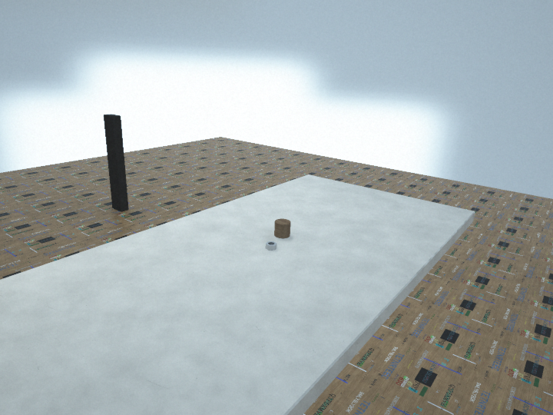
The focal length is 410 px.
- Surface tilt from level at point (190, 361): 0 degrees
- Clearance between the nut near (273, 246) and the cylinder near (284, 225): 4.1 centimeters
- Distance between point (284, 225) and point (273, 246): 6.5 centimeters
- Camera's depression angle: 20 degrees
